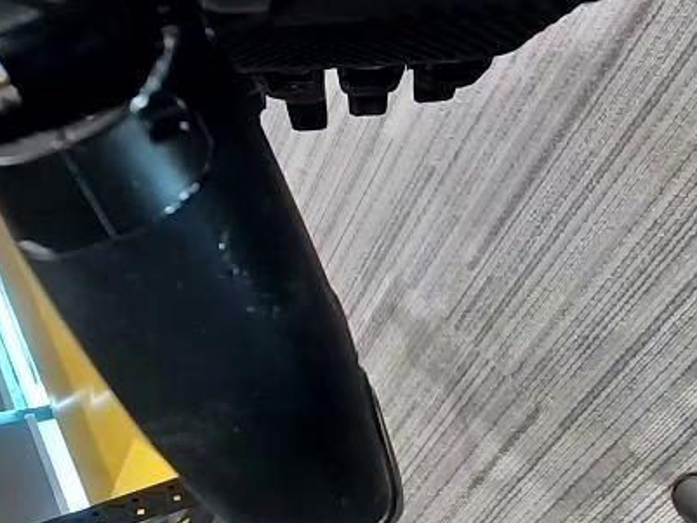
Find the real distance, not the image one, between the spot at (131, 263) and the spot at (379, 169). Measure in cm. ~83.8cm
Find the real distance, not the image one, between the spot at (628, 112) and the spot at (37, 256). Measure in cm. ~69.1cm
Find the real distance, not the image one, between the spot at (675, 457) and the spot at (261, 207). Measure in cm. ~67.6cm
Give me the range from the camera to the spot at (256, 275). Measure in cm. ~6.8cm
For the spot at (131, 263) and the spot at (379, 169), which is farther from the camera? the spot at (379, 169)
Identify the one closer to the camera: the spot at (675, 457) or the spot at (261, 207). the spot at (261, 207)
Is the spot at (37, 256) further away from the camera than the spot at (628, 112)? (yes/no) no
